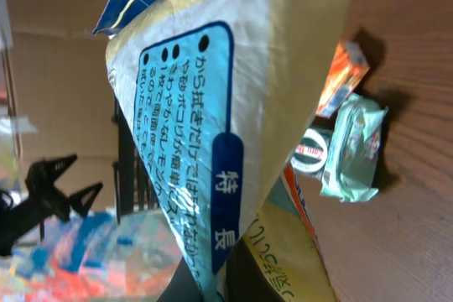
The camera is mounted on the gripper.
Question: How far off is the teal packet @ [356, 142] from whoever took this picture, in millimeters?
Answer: 274 millimetres

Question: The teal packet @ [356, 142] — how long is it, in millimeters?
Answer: 106 millimetres

